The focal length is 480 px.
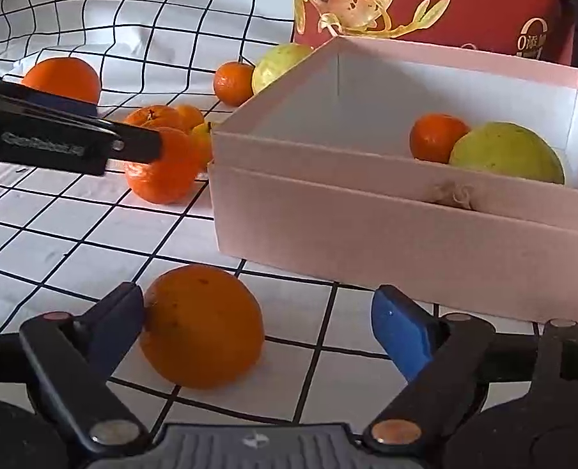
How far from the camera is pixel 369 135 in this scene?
345 millimetres

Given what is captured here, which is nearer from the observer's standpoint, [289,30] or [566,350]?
[566,350]

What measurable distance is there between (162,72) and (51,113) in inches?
11.73

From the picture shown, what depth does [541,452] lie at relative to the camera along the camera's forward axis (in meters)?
0.050

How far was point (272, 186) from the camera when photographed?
20.4cm

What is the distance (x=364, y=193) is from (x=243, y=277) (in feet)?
0.248

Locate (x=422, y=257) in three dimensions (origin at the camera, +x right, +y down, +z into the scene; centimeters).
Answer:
(5.7, 1.0, 19.8)

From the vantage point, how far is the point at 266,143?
0.194 metres

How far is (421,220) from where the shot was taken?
0.616 feet

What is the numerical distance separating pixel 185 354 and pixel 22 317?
115mm

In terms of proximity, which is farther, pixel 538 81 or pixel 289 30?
pixel 289 30

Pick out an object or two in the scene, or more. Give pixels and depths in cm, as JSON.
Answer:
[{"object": "yellow-green fruit", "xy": [507, 153], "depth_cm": 21.6}, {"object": "orange", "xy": [203, 326], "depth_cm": 14.0}, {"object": "checked cloth", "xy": [98, 235], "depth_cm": 25.9}, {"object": "pink box", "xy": [437, 241], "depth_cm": 19.1}]

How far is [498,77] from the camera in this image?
12.43 inches

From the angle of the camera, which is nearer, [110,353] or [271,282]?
[110,353]

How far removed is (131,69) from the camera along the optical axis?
1.466 feet

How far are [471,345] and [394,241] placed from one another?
0.379 feet

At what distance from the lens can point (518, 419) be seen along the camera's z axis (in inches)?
2.26

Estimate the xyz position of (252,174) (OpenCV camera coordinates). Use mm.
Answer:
(-16, -26, 204)
